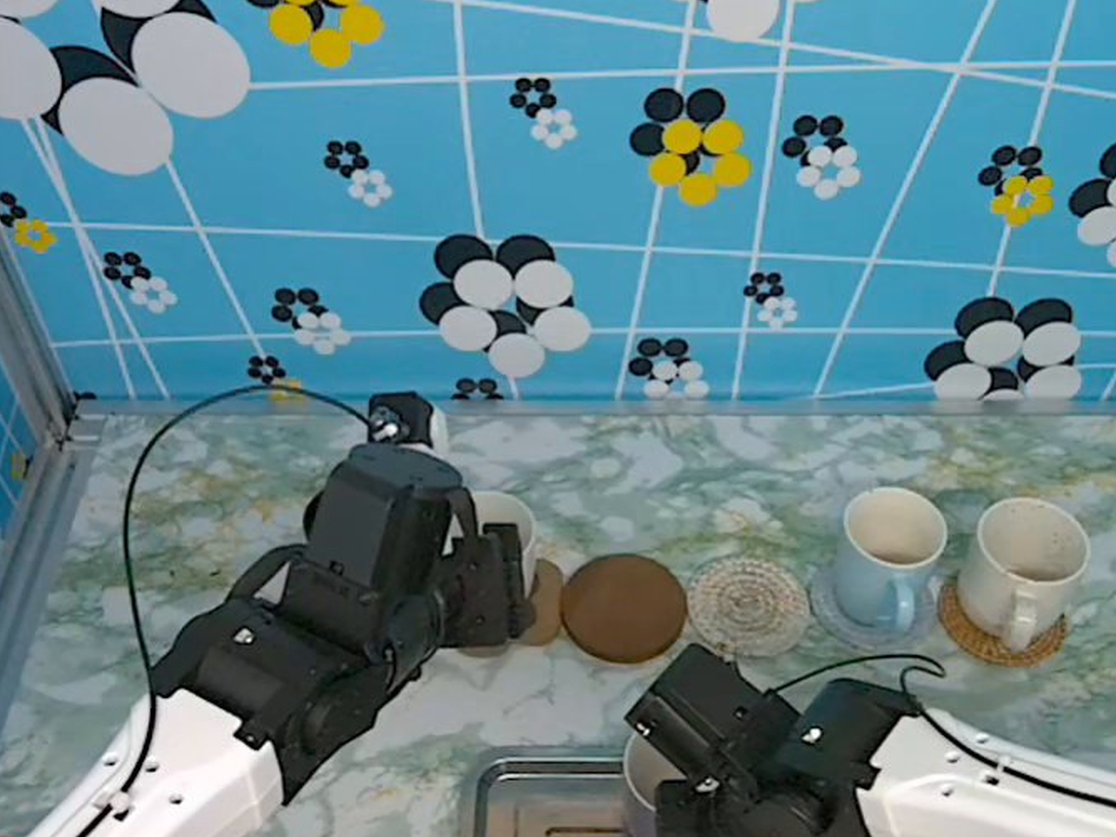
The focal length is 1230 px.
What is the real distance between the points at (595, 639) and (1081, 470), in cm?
50.8
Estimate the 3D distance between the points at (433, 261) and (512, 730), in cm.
44.3
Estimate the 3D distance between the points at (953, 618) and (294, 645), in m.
0.689
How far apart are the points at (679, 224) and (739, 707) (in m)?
0.570
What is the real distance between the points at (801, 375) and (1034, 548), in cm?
32.1
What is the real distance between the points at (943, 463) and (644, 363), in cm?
30.8
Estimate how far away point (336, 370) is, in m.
1.236
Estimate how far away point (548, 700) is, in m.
1.022
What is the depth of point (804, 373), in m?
1.259
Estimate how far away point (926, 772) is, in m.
0.574
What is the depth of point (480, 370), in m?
1.240
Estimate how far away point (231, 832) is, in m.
0.517
